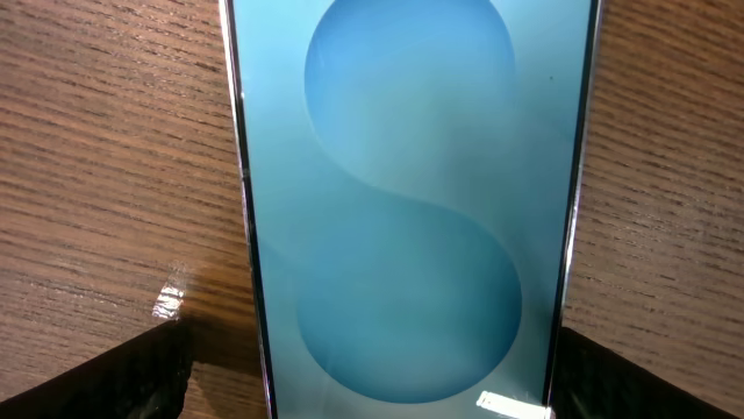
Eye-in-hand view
Depth aside, aligning with the phone needs a move of 0.8 cm to the right and 3.6 cm up.
